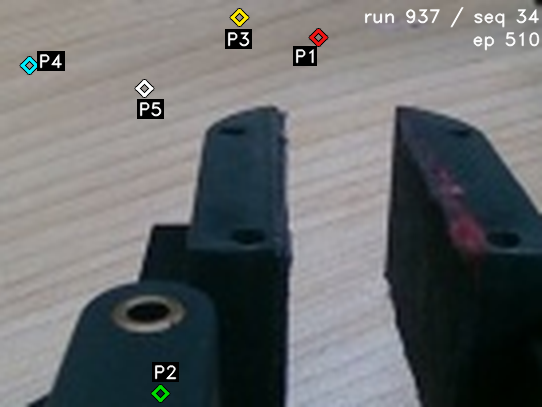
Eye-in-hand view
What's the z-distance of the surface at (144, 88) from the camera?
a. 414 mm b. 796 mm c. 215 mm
c
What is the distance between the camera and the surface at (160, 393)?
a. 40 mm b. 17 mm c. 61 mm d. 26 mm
c
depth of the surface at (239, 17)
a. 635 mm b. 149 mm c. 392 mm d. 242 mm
d
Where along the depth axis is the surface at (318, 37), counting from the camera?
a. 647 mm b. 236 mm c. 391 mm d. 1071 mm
b
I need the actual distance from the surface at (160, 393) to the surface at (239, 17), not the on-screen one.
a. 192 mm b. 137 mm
a
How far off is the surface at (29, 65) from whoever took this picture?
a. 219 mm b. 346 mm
a
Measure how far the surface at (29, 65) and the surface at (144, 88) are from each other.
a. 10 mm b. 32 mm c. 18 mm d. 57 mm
b
